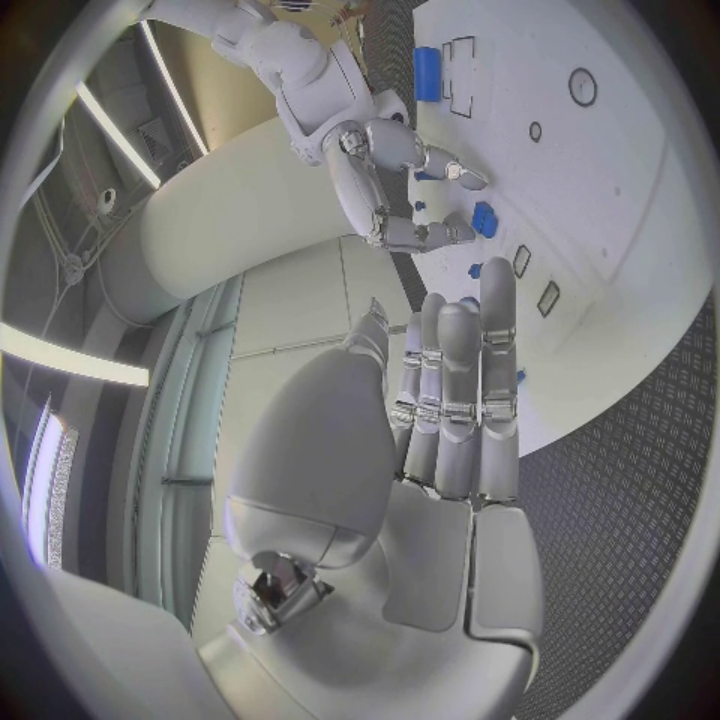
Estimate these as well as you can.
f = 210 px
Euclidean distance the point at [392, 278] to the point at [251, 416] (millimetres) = 1165
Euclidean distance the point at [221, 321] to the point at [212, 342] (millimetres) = 201
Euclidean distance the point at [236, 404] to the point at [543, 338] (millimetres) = 1369
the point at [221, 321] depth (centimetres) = 178.6
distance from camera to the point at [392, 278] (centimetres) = 139.0
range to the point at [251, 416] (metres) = 1.055
